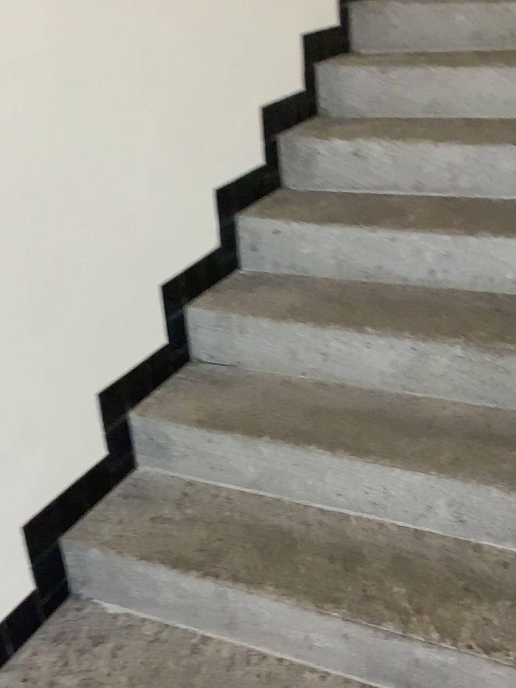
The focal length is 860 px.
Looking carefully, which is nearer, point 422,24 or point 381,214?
point 381,214

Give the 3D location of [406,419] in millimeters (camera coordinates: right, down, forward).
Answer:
(325, 166, 1871)

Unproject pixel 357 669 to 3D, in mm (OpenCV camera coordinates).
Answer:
(185, 605, 1570)

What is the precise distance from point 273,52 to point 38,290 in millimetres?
1186

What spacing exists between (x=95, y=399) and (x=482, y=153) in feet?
4.11

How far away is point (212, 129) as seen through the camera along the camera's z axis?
2231 mm

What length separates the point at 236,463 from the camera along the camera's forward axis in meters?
1.91

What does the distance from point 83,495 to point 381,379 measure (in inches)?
28.4

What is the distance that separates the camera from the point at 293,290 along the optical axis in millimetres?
2233

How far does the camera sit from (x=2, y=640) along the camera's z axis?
1.69 meters

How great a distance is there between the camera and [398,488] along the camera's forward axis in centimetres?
173

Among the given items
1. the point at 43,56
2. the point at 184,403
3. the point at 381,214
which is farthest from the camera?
the point at 381,214

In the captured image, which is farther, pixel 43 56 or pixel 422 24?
pixel 422 24

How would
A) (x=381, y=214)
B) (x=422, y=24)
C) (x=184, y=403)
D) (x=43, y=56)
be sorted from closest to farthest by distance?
1. (x=43, y=56)
2. (x=184, y=403)
3. (x=381, y=214)
4. (x=422, y=24)

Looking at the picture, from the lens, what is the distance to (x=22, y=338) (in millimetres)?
1648

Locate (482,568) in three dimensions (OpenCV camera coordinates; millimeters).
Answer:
(431, 431, 1623)

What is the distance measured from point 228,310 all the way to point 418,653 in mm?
987

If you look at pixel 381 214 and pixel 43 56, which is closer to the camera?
pixel 43 56

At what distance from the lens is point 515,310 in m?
2.00

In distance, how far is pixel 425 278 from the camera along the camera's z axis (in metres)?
2.17

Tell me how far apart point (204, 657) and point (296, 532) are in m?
0.31

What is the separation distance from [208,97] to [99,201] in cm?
53

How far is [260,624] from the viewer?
1654 millimetres
